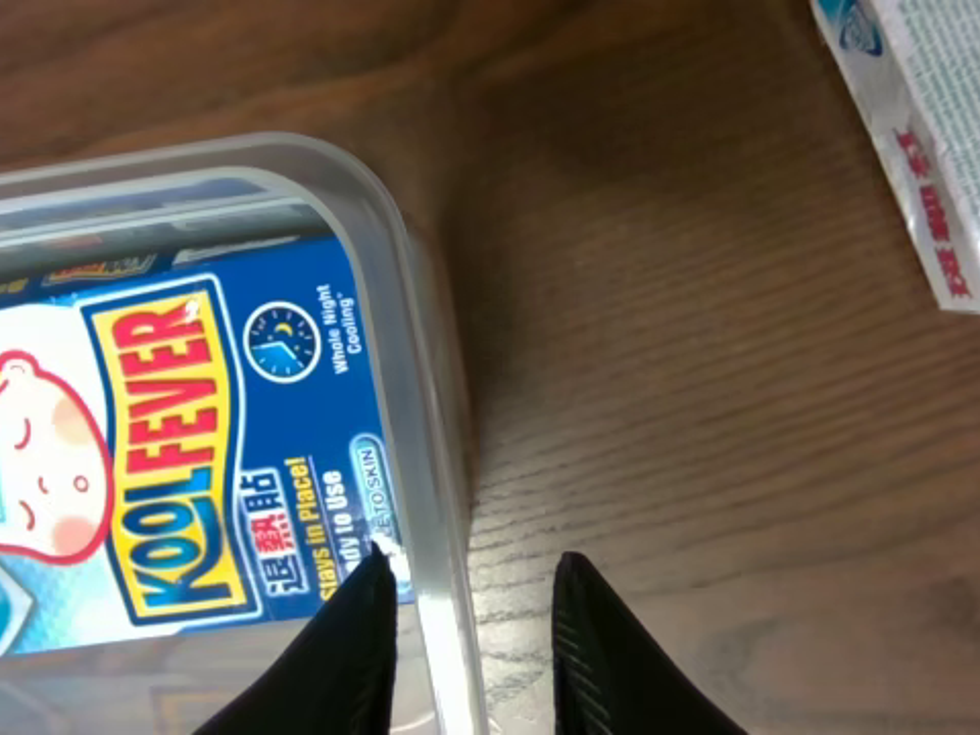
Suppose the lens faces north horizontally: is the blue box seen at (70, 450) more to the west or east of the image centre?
west
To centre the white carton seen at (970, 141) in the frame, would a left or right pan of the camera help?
right
